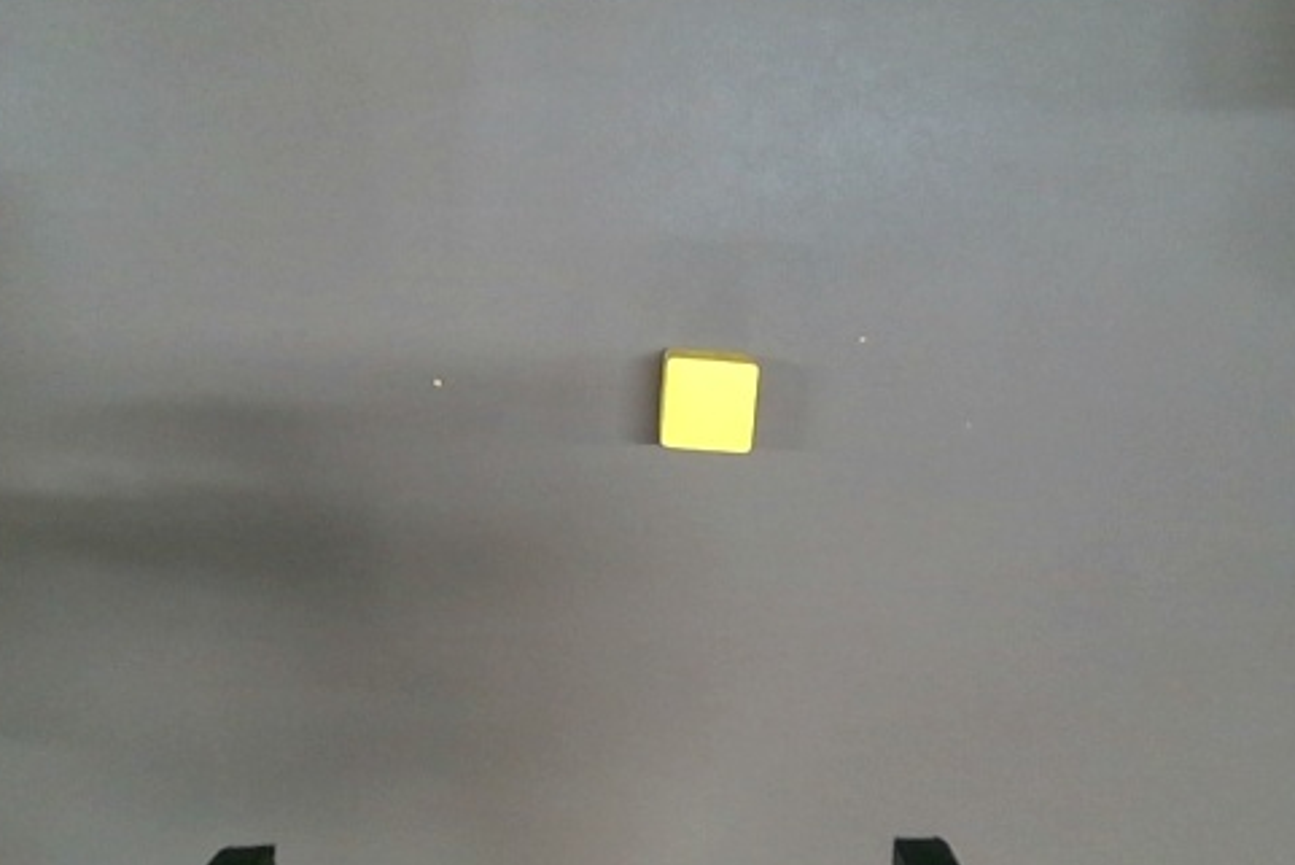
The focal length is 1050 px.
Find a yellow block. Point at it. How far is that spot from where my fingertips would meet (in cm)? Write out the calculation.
Where the fingertips would meet: at (586, 860), depth ≈ 16.4 cm
Yellow block: at (709, 402), depth ≈ 56.7 cm
Ahead = object depth − fingertip depth = 56.7 − 16.4 = 40.3 cm
Right of the fingertips ≈ 4.0 cm
Down from the fingertips ≈ -10.2 cm
Straight-line distance = √(ahead² + right² + down²) = √(40.3² + 4.0² + (-10.2)²) = 41.8 cm
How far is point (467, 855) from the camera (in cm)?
68.1
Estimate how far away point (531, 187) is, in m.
0.582
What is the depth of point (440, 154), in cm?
57.7
